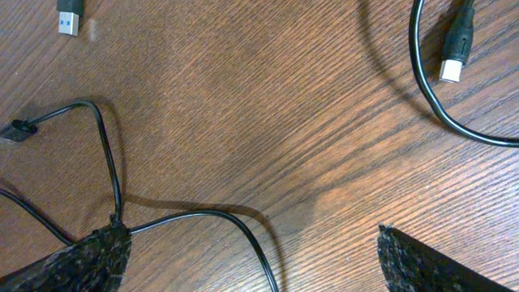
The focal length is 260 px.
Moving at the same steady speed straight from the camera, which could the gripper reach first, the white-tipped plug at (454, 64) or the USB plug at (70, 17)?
The white-tipped plug
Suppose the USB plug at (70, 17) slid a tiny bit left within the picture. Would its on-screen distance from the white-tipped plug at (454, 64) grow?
Yes
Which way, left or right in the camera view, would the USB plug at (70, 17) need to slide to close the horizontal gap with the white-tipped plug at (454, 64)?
Right
